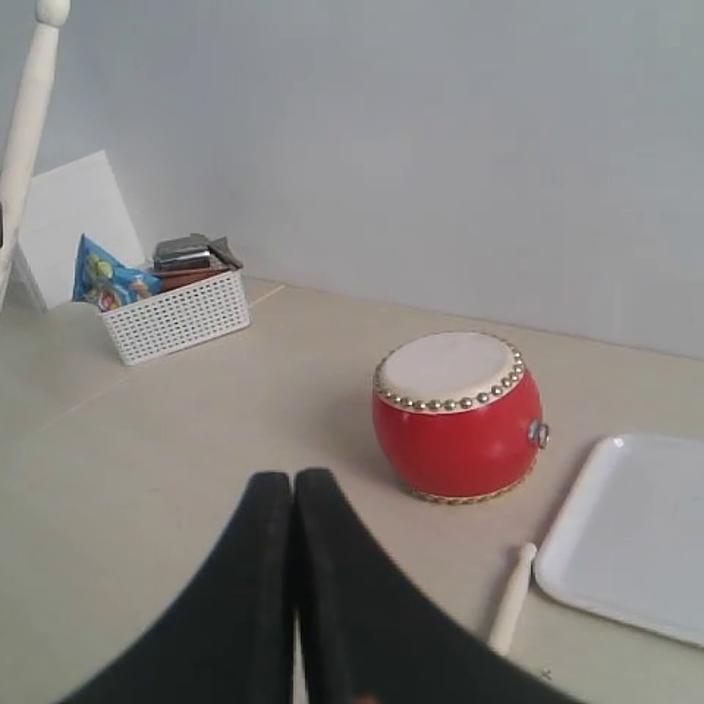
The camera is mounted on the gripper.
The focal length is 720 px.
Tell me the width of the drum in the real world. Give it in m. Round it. 0.14 m
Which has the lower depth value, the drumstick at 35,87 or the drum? the drumstick
